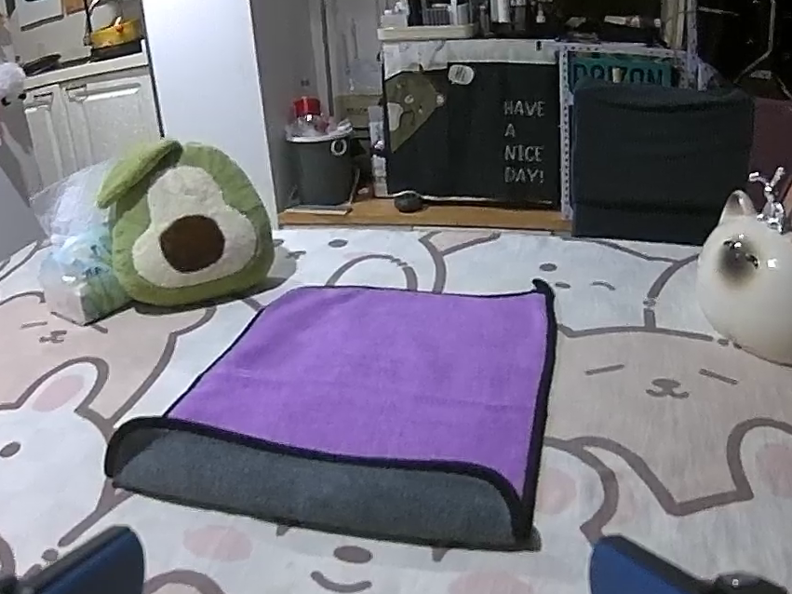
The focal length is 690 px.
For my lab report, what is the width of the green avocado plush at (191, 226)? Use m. 0.169 meters
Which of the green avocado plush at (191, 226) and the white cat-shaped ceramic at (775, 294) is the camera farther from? the green avocado plush
